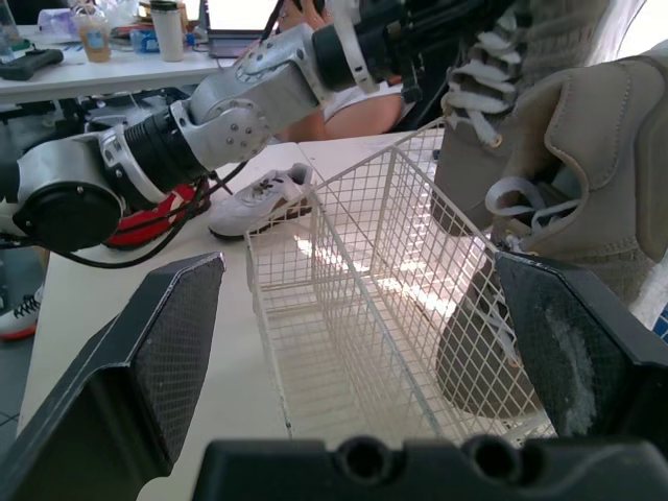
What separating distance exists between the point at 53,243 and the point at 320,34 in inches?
9.12

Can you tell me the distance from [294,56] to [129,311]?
0.241 m

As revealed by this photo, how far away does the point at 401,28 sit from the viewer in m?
0.248

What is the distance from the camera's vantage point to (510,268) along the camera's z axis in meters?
0.096

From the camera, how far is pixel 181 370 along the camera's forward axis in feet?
0.245

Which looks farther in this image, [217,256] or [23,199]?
[23,199]

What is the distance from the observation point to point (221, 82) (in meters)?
0.285

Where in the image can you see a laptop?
[235, 19]

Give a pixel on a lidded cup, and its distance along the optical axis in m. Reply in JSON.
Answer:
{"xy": [168, 27], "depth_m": 1.107}

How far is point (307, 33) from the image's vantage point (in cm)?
27.3

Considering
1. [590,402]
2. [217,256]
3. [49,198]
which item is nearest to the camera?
[590,402]

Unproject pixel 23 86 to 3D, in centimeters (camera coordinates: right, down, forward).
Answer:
(-75.4, -39.5, 97.7)

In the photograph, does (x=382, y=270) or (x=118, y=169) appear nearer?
(x=118, y=169)

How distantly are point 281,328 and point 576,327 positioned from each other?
375 mm

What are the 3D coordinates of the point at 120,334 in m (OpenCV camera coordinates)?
(-0.033, 0.014, 0.063)

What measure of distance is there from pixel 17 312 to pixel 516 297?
1400 mm

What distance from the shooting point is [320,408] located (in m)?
0.356

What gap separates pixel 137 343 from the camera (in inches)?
2.41

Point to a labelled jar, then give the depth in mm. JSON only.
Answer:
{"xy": [92, 34], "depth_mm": 1078}

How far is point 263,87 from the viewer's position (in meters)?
0.274
